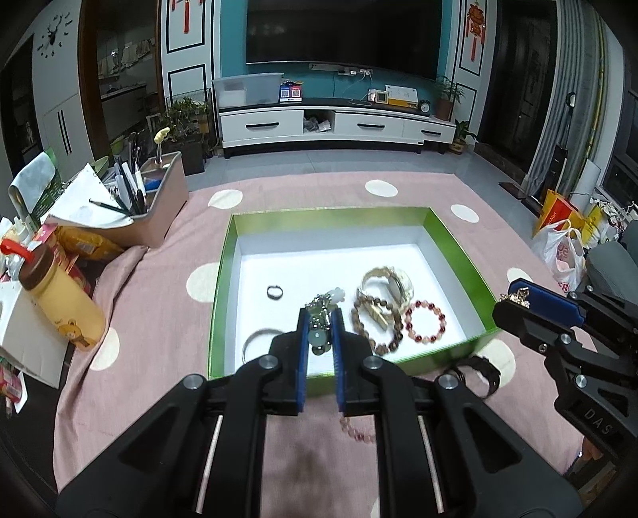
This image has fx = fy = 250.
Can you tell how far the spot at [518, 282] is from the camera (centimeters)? Depth: 11.8 cm.
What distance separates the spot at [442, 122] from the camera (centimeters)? Roughly 179.0 cm.
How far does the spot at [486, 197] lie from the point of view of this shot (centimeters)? It's roughly 149.5 cm from the lens.
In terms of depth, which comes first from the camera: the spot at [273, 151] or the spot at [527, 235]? The spot at [527, 235], it seems.
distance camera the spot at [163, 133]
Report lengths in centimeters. I'd say 27.6 cm.
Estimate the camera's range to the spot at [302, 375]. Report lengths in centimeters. About 7.7 cm from the camera.
